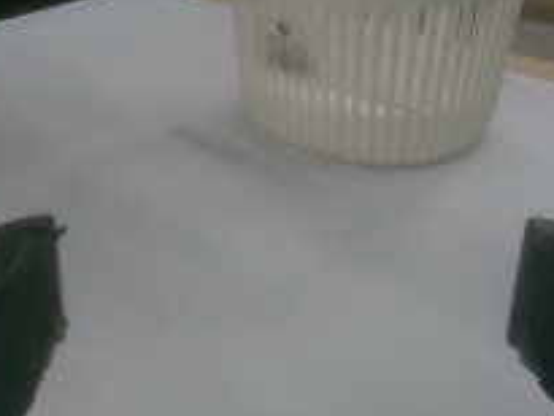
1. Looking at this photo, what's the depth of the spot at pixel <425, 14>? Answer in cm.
26.4cm
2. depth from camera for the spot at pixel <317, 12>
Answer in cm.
27.1cm
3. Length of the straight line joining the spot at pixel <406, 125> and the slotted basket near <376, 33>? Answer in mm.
50mm
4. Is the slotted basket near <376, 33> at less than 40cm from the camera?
Yes
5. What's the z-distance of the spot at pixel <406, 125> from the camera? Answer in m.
0.296m
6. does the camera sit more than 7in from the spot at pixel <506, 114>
Yes
